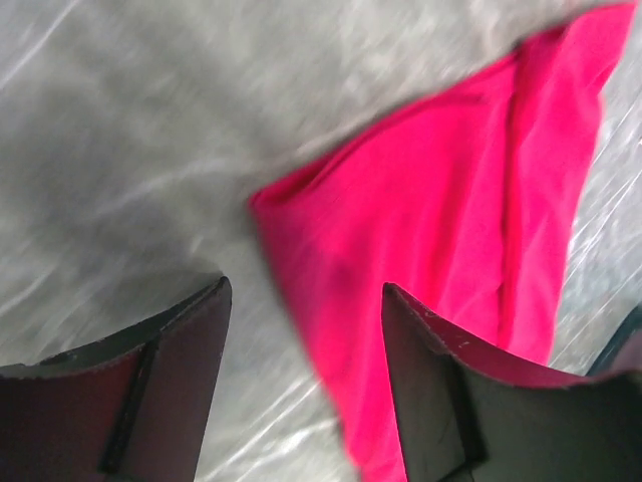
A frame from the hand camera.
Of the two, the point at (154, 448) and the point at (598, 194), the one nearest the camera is the point at (154, 448).
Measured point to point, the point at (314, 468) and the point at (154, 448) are 19.3 cm apart.
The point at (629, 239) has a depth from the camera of 42.9 cm.
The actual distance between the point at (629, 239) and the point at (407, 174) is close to 40.4 cm.
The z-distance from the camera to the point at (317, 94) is 14.1 cm.
